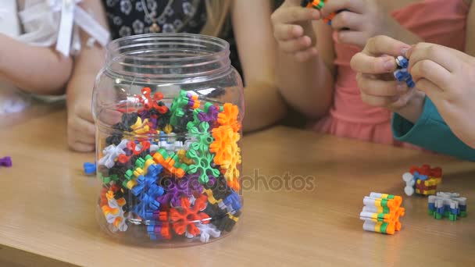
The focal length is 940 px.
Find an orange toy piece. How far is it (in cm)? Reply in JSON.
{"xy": [233, 164], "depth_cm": 72.7}
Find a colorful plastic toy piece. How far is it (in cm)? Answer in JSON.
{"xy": [180, 190], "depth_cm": 70.0}
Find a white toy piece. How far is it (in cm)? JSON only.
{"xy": [448, 205], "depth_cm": 73.9}
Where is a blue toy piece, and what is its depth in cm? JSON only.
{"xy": [148, 192], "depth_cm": 69.8}
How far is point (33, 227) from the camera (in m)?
0.736
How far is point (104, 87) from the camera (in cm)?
76.2
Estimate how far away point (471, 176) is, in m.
0.821
